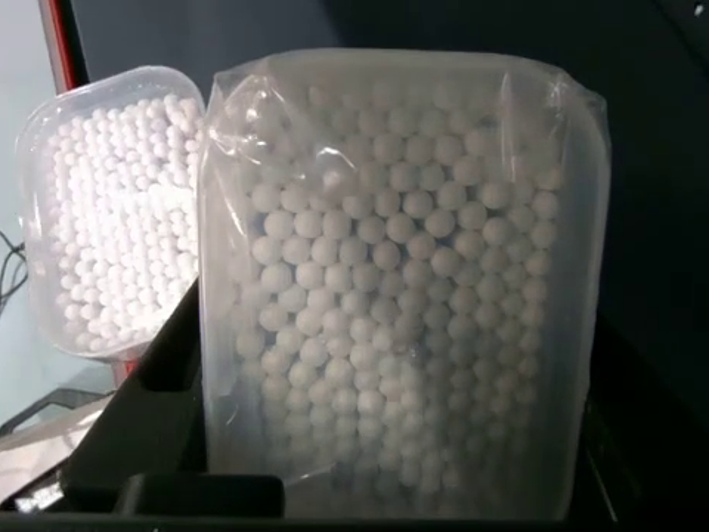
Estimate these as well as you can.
Prompt: For this image, determine the depth of the surface at (364, 34). Answer in millimeters. A rough figure will do. Number only.
Response: 262

Prompt: Length of the straight line joining the surface at (364, 34) and the surface at (678, 55)? Answer in millimeters. A rough figure will do. Number only.
Response: 151

Prompt: What's the depth to the surface at (674, 33)? Answer in millimeters. A rough figure will do. Number only.
Response: 237

Prompt: the depth at the surface at (616, 284)? Answer in millimeters. A rough figure will do. Number only.
Response: 216

Prompt: What's the z-distance of the surface at (628, 200) from the camera? Answer in millimeters. A rough figure will do. Number only.
Response: 224

Prompt: please estimate depth for the surface at (362, 33)
Answer in millimeters. A rough figure will do. Number only.
Response: 262

Prompt: Where along the depth axis is the surface at (678, 55), counting from the camera? Answer in millimeters. A rough figure will do. Number only.
Response: 233

Prompt: At what distance from the camera does the surface at (672, 266) appear? Answer in millimeters. A rough figure will do. Number only.
Response: 214

